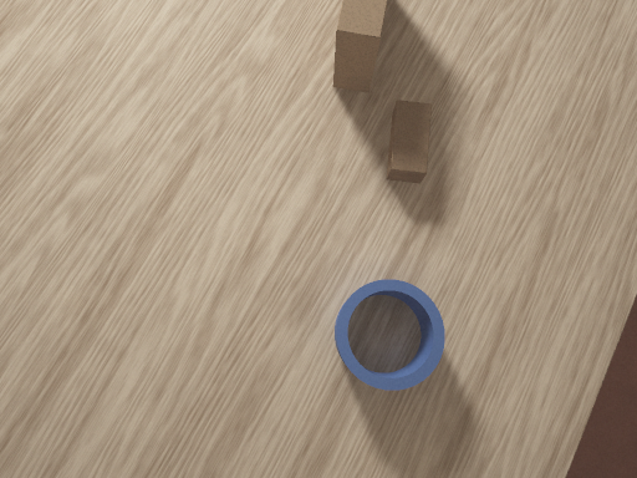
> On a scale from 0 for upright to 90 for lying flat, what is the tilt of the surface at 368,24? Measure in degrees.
90
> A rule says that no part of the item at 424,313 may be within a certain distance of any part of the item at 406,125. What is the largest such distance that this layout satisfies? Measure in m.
0.112
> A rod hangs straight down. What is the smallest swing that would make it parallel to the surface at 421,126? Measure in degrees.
90
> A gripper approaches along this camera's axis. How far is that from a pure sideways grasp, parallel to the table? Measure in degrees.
78
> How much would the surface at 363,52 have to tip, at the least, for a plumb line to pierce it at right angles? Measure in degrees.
90
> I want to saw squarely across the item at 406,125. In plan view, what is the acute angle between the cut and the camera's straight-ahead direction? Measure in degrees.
83
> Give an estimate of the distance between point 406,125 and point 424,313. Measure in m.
0.191
